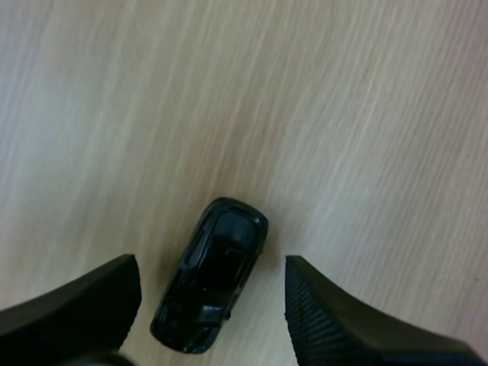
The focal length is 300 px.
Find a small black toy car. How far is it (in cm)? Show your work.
Pixel: (211, 286)
Edges: (174, 350), (245, 204)
Size in pixels = sqrt((245 - 174)^2 + (350 - 204)^2) = 162 px
Real size ≈ 6.8 cm
Distance = focal length * real size / size in pixels = 300 * 6.8 / 162 = 12.6 cm
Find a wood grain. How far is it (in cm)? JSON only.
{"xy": [343, 114], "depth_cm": 13.1}
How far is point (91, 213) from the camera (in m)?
0.127
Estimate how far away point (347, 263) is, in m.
0.140
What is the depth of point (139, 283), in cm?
12.1
